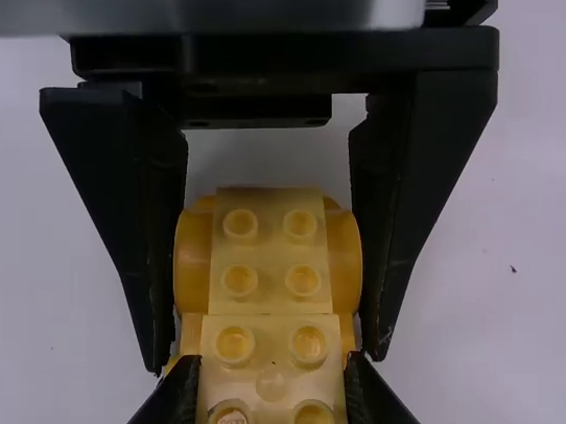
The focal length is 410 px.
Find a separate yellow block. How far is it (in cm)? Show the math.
Pixel: (272, 416)
Edges: (198, 394), (344, 394)
Size in pixels = 344 - 198 = 146 px
Real size ≈ 3.1 cm
Depth = focal length × real size / size in pixels = 410 × 3.1 / 146 = 8.7 cm
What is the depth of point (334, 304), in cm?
11.0
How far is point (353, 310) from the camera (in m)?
0.12
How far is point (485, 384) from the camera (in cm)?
13.4
